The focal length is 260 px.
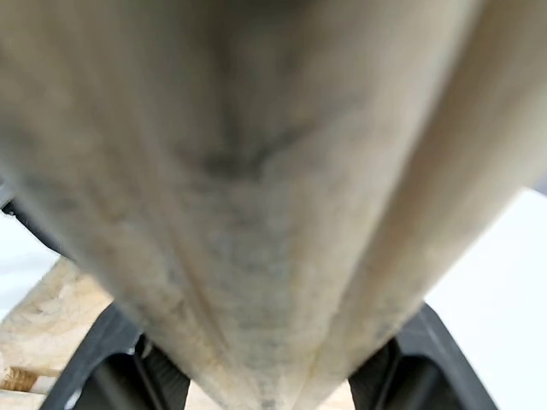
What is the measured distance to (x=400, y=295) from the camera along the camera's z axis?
0.189ft

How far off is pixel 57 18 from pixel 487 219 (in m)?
0.087

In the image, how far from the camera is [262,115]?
0.041 m

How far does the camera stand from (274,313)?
59mm

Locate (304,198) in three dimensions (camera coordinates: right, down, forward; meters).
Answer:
(0.006, -0.004, 0.045)

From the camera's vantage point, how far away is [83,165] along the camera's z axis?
4.9cm

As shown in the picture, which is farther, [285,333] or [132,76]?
[285,333]

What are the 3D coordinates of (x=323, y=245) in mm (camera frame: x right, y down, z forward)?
(10, 5, 50)

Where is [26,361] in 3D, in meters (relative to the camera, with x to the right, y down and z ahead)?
(-0.165, 0.095, 0.172)

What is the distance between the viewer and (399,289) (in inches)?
2.24

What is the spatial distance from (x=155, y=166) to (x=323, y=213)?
0.031 meters

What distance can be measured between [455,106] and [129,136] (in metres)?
0.055

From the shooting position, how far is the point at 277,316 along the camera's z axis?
0.194 ft

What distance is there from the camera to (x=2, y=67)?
4.6cm

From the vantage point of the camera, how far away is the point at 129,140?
0.152ft

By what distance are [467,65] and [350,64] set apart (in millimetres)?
18

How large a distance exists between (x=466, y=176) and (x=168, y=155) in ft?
0.172

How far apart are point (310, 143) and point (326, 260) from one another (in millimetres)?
23

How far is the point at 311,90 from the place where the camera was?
0.039 m
